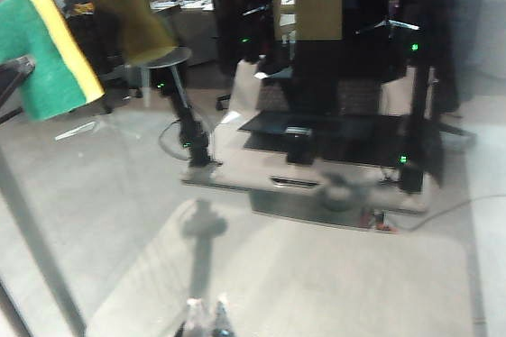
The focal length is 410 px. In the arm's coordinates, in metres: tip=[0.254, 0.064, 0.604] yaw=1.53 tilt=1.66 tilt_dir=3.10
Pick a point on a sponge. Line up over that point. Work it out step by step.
Sponge: pixel (26, 24)
Where the gripper would land: below the image
Gap right in the image ~ -0.185 m
Gap up in the image ~ 0.284 m
Image right, in the arm's axes = (cos(yaw), sin(yaw)) = (cos(1.53), sin(1.53)) = (0.041, 0.999)
Image up, in the arm's axes = (-sin(yaw), cos(yaw)) = (-0.999, 0.041)
Move = gap right * image right + gap up * image up = -0.185 * (0.041, 0.999) + 0.284 * (-0.999, 0.041) = (-0.291, -0.173) m
New position = tip + move = (0.254, 0.064) + (-0.291, -0.173) = (-0.037, -0.109) m
Distance to move = sqrt((-0.291)**2 + (-0.173)**2) = 0.339 m
Lined up to begin with (within 0.02 m)? 0.339 >= 0.02, so no
